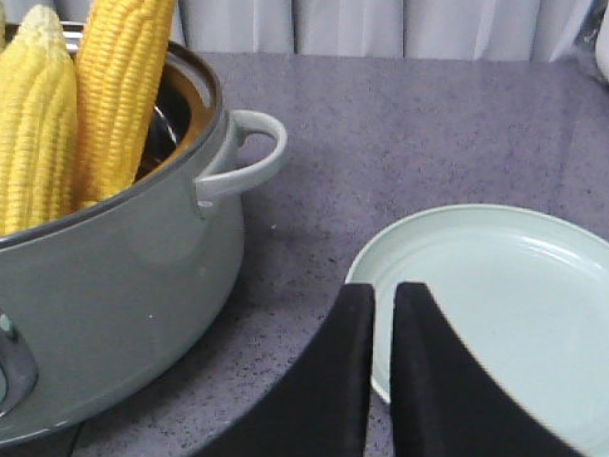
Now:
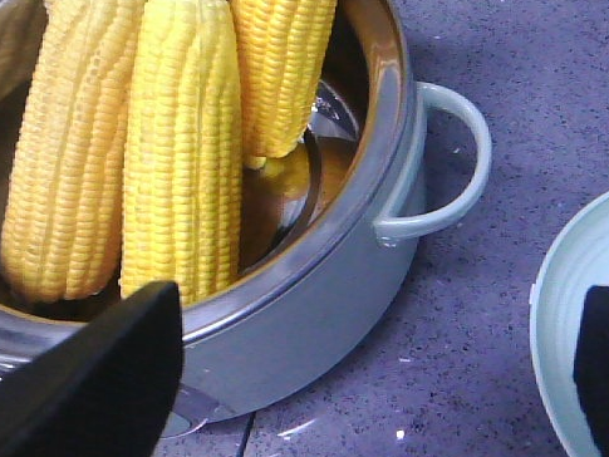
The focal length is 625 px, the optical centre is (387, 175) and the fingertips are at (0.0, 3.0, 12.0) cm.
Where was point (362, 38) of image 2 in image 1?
[184, 92]
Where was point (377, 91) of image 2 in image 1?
[196, 111]
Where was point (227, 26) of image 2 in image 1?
[71, 70]
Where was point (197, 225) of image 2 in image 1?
[29, 212]
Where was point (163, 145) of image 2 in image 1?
[5, 144]
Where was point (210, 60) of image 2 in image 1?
[54, 88]
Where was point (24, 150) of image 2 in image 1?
out of view
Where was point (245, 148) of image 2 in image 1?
[77, 184]
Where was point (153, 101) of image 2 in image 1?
[1, 113]
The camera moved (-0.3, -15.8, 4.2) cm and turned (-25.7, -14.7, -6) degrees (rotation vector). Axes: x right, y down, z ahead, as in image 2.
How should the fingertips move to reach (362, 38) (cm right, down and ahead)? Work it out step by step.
Match in image 1: (184, 92)
Lens distortion: small
Without the rotation = (184, 92) rotated by (25.7, 14.7, 6) degrees = (359, -239)
Disparity in y = -239 - 38 = -277 px
Pixels from centre = -239 - 175 = -414 px
Depth = (focal length * move down - pixels from centre * move ahead) / disparity = (625 * (-15.8) - (-414) * 4.2) / (-277) = (-9875 - (-1738.8)) / (-277) = -8136.2 / (-277) = 29.4 cm
Right of the camera = (x - centre x) * depth / focal length = (362 - 387) * 29.4 / 625 = -1.2 cm
Down from the camera = (y - centre y) * depth / focal length = (38 - 175) * 29.4 / 625 = -6.4 cm
From the fingertips = (right, down, depth) - fingertips = (-1.2, -6.4, 29.4) - (0.0, 3.0, 12.0) = (-1.2, -9.4, 17.4) cm
If I closed now, would that point be between the fingertips? no
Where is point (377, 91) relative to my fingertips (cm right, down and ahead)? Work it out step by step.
Match in image 1: (196, 111)
Lens distortion: small
Without the rotation = (196, 111) rotated by (25.7, 14.7, 6) degrees = (372, -213)
Disparity in y = -213 - 91 = -304 px
Pixels from centre = -213 - 175 = -388 px
Depth = (focal length * move down - pixels from centre * move ahead) / disparity = (625 * (-15.8) - (-388) * 4.2) / (-304) = (-9875 - (-1629.6)) / (-304) = -8245.4 / (-304) = 27.1 cm
Right of the camera = (x - centre x) * depth / focal length = (377 - 387) * 27.1 / 625 = -0.4 cm
Down from the camera = (y - centre y) * depth / focal length = (91 - 175) * 27.1 / 625 = -3.6 cm
From the fingertips = (right, down, depth) - fingertips = (-0.4, -3.6, 27.1) - (0.0, 3.0, 12.0) = (-0.4, -6.6, 15.1) cm
If I closed now, would that point be between the fingertips? no
